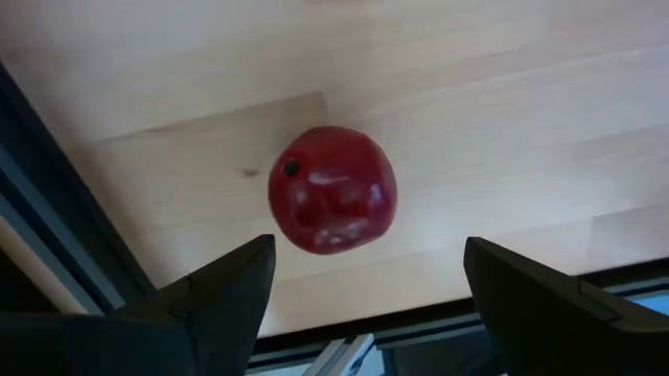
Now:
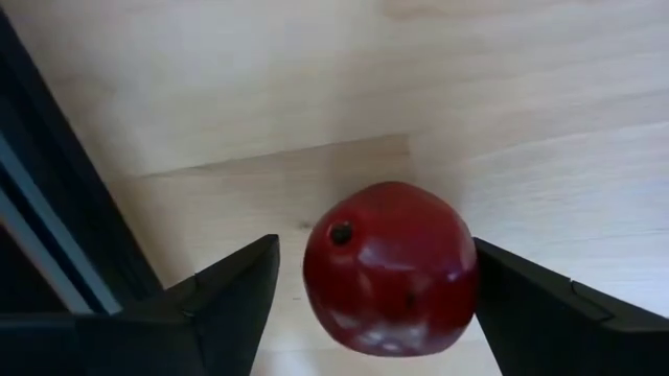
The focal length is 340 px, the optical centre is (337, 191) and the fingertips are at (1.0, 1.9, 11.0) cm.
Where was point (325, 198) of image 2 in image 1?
[263, 148]
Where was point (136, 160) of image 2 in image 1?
[94, 127]
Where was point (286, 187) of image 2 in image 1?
[229, 141]
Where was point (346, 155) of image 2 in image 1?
[275, 111]
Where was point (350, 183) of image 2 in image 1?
[281, 134]
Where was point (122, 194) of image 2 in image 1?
[85, 162]
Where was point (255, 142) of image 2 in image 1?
[200, 105]
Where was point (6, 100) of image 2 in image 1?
out of view
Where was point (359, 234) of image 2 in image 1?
[305, 164]
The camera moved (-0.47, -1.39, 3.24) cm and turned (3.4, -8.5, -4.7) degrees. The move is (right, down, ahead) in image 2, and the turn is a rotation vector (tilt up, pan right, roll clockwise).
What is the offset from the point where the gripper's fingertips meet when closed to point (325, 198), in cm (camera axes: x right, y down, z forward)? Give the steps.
Match in image 1: (263, 148)
Lens distortion: small
Corrected for the turn = (263, 148) rotated by (-3.4, 8.5, 4.7) degrees = (318, 165)
Shift in y = 165 - 198 = -33 px
Pixels from centre = 165 - 191 = -26 px
Depth = (focal length × move down - pixels from centre × move ahead) / shift = (340 × (-1.39) - (-26) × 3.24) / (-33) = (-472.6 - (-84.24)) / (-33) = -388.36 / (-33) = 11.8 cm
Right of the camera = (x - centre x) × depth / focal length = (325 - 337) × 11.8 / 340 = -0.4 cm
Down from the camera = (y - centre y) × depth / focal length = (198 - 191) × 11.8 / 340 = 0.2 cm
Offset = (right, down, depth) - fingertips = (-0.4, 0.2, 11.8) - (1.0, 1.9, 11.0) = (-1.4, -1.7, 0.8) cm
Between the fingers? maybe
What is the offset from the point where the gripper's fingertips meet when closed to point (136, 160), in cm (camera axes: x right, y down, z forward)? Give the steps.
Match in image 1: (94, 127)
Lens distortion: small
Corrected for the turn = (94, 127) rotated by (-3.4, 8.5, 4.7) degrees = (170, 136)
Shift in x = 170 - 136 = 34 px
Pixels from centre = 170 - 337 = -167 px
Depth = (focal length × move right - pixels from centre × move ahead) / shift = (340 × (-0.47) - (-167) × 3.24) / 34 = (-159.8 - (-541.08)) / 34 = 381.28 / 34 = 11.2 cm
Right of the camera = (x - centre x) × depth / focal length = (136 - 337) × 11.2 / 340 = -6.6 cm
Down from the camera = (y - centre y) × depth / focal length = (160 - 191) × 11.2 / 340 = -1.0 cm
Offset = (right, down, depth) - fingertips = (-6.6, -1.0, 11.2) - (1.0, 1.9, 11.0) = (-7.6, -2.9, 0.2) cm
Between the fingers? no
